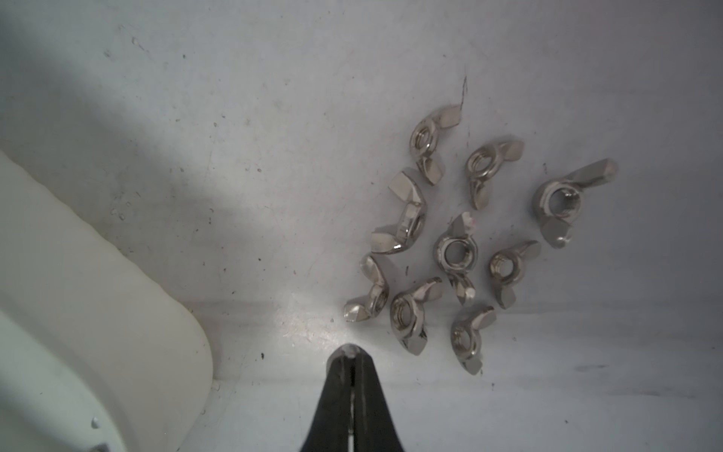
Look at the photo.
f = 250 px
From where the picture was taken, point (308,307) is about one hundred thirty-seven millimetres away.
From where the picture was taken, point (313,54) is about one hundred twenty-three millimetres away.
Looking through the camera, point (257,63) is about one hundred twenty-five millimetres away.
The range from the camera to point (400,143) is one hundred twenty-five millimetres.
